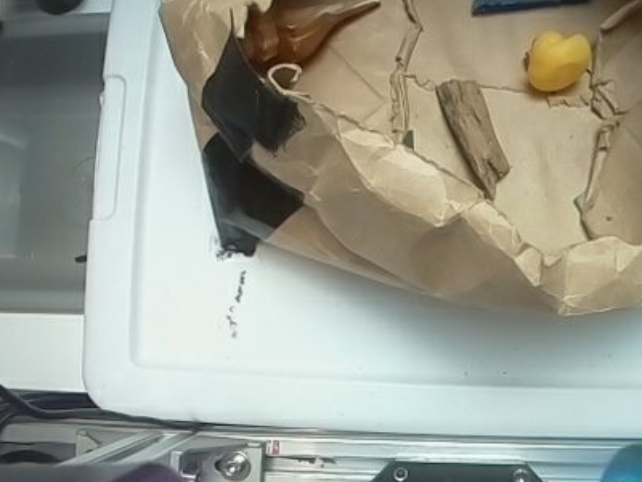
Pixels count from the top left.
Which one is deeper in the image, the white tray or the brown paper basin? Answer: white tray
Estimate depth: the metal rail. Use meters. Number only. Answer: 0.281
Camera distance of the yellow duck (meters)? Number only. Answer: 0.264
Edge to edge, how wide is the yellow duck (meters)? Number only. Answer: 0.033
